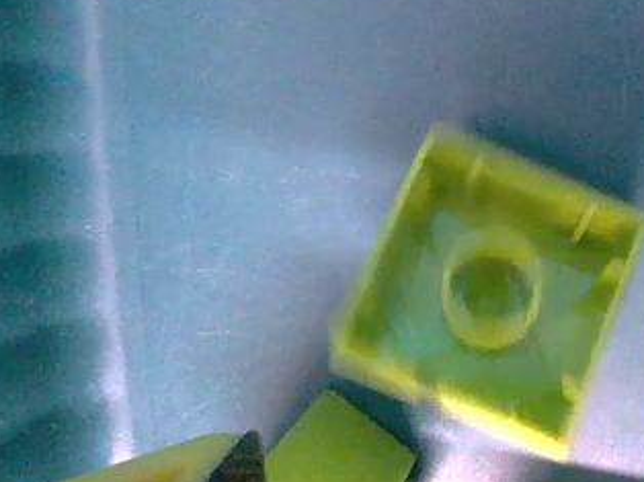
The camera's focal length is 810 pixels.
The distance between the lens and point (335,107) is 5.2 in.
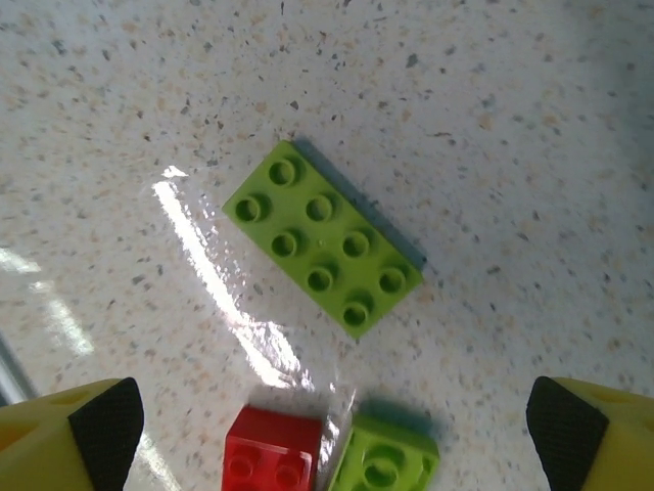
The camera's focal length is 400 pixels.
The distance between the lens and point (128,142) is 5.6 in.
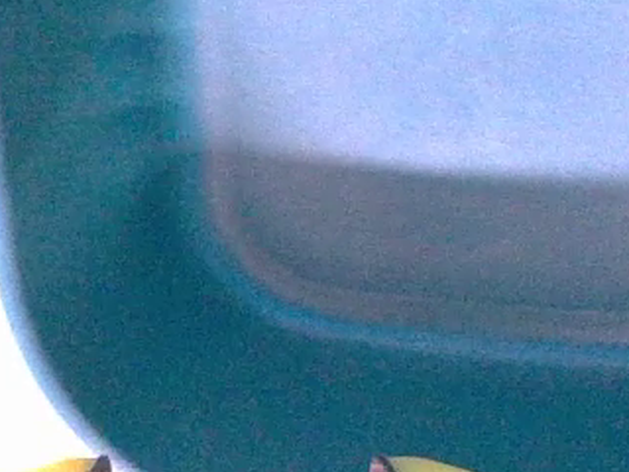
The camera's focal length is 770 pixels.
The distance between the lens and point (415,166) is 6.7 in.
